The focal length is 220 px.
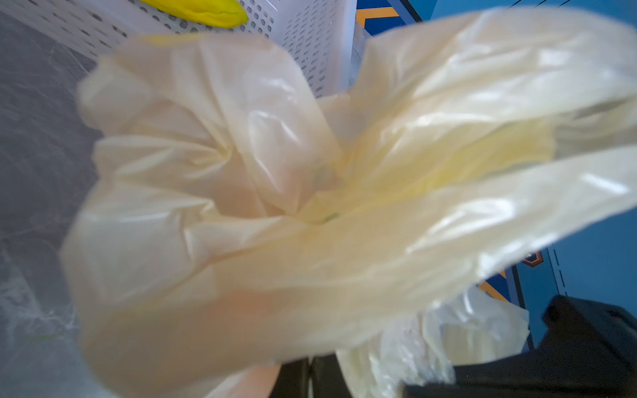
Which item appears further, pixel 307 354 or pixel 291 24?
pixel 291 24

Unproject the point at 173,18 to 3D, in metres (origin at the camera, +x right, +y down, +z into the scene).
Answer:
(-0.131, -0.157, 0.210)

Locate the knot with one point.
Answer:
(310, 213)

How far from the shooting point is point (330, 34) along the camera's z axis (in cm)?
22.1

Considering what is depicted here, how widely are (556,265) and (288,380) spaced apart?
76.5 cm

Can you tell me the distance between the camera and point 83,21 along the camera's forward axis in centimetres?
16.7

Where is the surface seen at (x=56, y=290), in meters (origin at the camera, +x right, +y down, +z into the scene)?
(-0.156, 0.054, 0.136)

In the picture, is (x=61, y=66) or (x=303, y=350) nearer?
(x=303, y=350)

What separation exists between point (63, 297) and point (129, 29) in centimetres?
19.6

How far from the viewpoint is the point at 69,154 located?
0.15 meters

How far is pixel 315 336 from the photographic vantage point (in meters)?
0.08

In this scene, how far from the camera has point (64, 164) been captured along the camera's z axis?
148 mm

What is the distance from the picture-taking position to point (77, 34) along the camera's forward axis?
164 millimetres

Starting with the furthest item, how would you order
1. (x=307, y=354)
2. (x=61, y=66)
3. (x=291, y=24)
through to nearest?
(x=291, y=24) > (x=61, y=66) > (x=307, y=354)

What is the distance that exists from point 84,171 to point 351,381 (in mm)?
220

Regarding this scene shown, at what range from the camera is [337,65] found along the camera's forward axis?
0.656 ft

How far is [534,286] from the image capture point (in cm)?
55.1

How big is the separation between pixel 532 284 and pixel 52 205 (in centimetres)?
84.8
